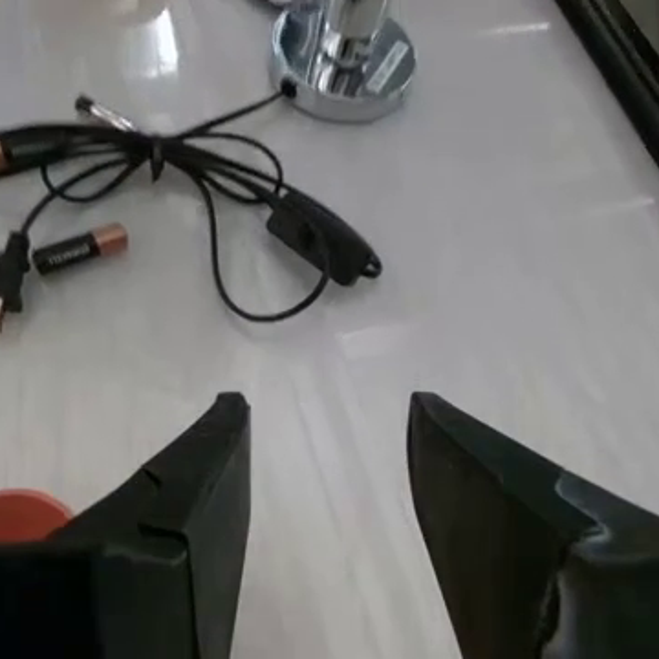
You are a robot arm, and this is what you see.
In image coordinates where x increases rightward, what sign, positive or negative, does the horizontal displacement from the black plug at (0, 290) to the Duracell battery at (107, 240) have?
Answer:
Positive.
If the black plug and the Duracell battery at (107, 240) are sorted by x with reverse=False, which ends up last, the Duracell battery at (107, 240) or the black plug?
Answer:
The Duracell battery.
